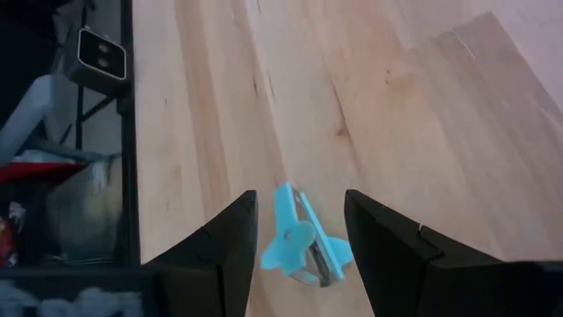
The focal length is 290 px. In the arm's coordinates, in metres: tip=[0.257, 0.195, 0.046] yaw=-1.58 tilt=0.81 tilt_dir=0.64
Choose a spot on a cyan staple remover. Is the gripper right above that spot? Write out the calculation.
Cyan staple remover: at (297, 238)
Going straight down, the gripper lands at: (355, 214)
Gap right in the picture: about -0.010 m
Gap up in the picture: about -0.011 m
Picture right, in the arm's axes = (cos(yaw), sin(yaw)) = (cos(-1.58), sin(-1.58)) = (-0.009, -1.000)
Picture up, in the arm's axes = (-sin(yaw), cos(yaw)) = (1.000, -0.009)
Move = gap right * picture right + gap up * picture up = -0.010 * (-0.009, -1.000) + (-0.011) * (1.000, -0.009) = (-0.011, 0.010) m
New position = tip + move = (0.257, 0.195) + (-0.011, 0.010) = (0.246, 0.205) m
Length of the move = sqrt((-0.011)^2 + 0.010^2) = 0.015 m
Lined up (within 0.02 m)? 0.015 < 0.02, so yes
